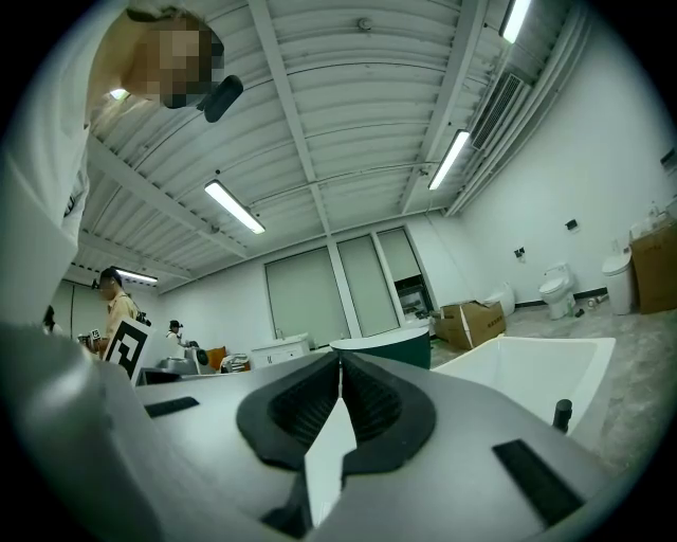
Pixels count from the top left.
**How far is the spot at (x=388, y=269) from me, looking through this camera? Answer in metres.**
Maybe 3.231 metres.

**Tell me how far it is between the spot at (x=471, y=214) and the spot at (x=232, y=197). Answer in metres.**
Best guess: 4.480 metres.

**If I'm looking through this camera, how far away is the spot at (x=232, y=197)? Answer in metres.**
Roughly 1.573 metres from the viewpoint.

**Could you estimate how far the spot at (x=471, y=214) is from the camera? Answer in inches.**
It's roughly 115.6 inches from the lens.

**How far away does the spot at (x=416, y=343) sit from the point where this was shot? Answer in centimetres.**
It's 164.2 centimetres away.

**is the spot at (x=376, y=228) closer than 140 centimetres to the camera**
no

